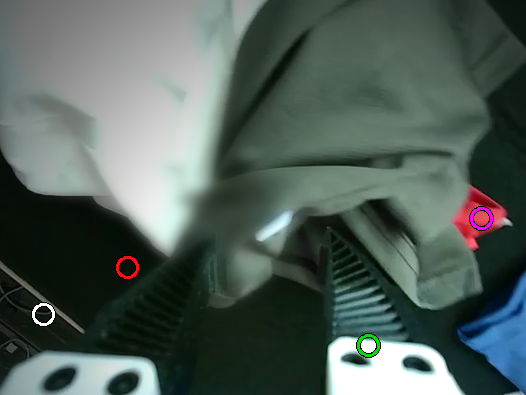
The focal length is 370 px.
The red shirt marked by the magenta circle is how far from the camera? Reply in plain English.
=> Roughly 0.227 m from the viewpoint.
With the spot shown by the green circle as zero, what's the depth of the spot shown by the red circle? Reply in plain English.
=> Around 0.200 m deeper.
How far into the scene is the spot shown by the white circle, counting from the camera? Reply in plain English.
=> 0.289 m from the camera.
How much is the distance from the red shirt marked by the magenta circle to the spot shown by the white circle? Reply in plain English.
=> 0.320 m or so.
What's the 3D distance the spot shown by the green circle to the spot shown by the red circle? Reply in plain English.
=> The distance is about 0.237 m.
